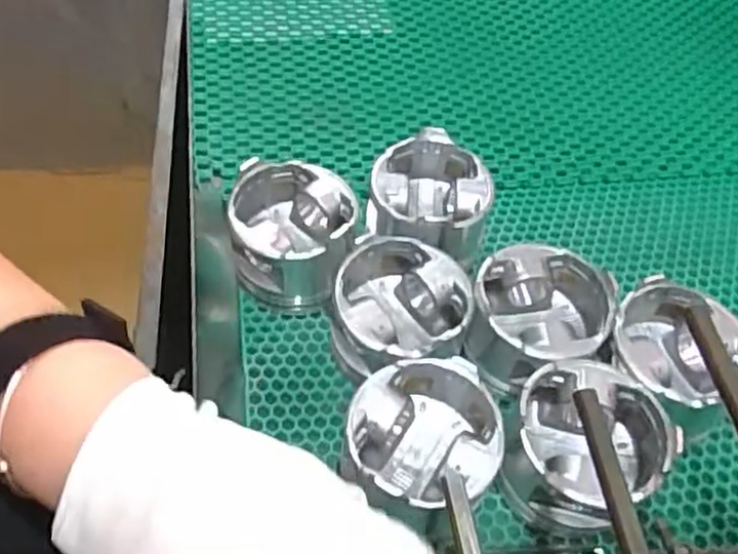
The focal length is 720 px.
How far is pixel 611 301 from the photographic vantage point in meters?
0.53

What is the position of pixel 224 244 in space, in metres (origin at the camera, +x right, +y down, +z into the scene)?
(-0.129, -0.029, 0.649)

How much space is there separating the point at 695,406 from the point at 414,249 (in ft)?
0.74

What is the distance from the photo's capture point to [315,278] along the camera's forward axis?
0.56 metres

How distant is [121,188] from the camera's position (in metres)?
1.53

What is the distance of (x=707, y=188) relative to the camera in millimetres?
731

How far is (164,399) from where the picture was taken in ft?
0.91

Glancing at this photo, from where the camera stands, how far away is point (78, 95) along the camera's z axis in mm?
1406

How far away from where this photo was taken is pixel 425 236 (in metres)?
0.56

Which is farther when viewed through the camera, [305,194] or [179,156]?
[179,156]

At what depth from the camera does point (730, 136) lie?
0.77 metres

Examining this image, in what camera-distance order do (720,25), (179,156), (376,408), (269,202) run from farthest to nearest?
(720,25) > (179,156) > (269,202) > (376,408)

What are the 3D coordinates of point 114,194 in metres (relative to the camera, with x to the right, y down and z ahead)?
(-0.541, -0.175, 1.535)

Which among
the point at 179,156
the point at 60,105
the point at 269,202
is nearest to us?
the point at 269,202

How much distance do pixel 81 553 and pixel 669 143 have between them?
27.54 inches

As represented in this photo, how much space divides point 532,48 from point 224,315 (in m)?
0.47

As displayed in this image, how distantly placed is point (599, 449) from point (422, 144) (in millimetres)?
347

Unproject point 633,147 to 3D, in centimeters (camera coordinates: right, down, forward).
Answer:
(27.5, -13.5, 75.0)

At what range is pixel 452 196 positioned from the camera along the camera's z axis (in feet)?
2.02

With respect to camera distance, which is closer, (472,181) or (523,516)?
(523,516)

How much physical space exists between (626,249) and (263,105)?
39.8cm

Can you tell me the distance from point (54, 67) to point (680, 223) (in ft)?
3.81

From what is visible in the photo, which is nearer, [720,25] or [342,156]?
[342,156]
